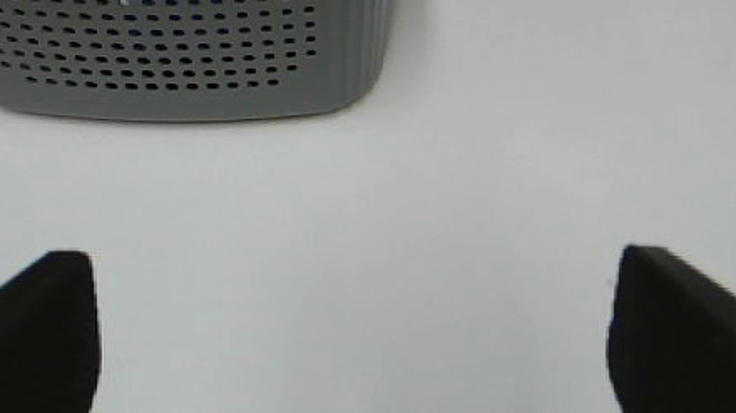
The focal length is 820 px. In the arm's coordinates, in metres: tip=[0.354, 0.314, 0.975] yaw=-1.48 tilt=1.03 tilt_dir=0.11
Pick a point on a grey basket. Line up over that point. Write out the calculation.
Grey basket: pixel (261, 27)
Spot straight below the gripper: below the image
Offset right in the image ≈ -0.046 m
Offset up in the image ≈ 0.216 m
Image right, in the arm's axes = (cos(yaw), sin(yaw)) = (cos(-1.48), sin(-1.48)) = (0.091, -0.996)
Image up, in the arm's axes = (-sin(yaw), cos(yaw)) = (0.996, 0.091)
Move = offset right * image right + offset up * image up = -0.046 * (0.091, -0.996) + 0.216 * (0.996, 0.091) = (0.211, 0.065) m
Target = tip + move = (0.354, 0.314) + (0.211, 0.065) = (0.565, 0.379) m
Length of the move = sqrt(0.211^2 + 0.065^2) = 0.221 m
Lined up before moving (within 0.02 m)? 0.221 >= 0.02, so no
